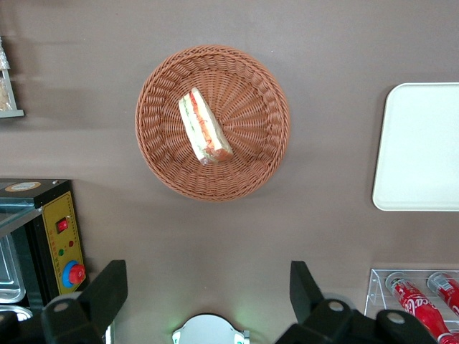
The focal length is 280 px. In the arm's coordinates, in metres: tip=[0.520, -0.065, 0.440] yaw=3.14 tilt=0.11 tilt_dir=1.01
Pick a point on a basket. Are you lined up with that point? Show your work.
Basket: pixel (244, 97)
Where the gripper would land: (236, 147)
Error right in the picture ≈ 0.018 m
Error up in the picture ≈ 0.100 m
Picture right, in the arm's axes = (cos(yaw), sin(yaw)) = (cos(3.14), sin(3.14)) = (-1.000, 0.002)
Picture up, in the arm's axes = (-sin(yaw), cos(yaw)) = (-0.002, -1.000)
Move = error right × picture right + error up × picture up = 0.018 × (-1.000, 0.002) + 0.100 × (-0.002, -1.000) = (-0.018, -0.100) m
Goal = tip + move = (0.520, -0.065) + (-0.018, -0.100) = (0.502, -0.165) m
Length of the move = √((-0.018)² + (-0.100)²) = 0.102 m
Lined up (within 0.02 m)? 0.102 ≥ 0.02, so no
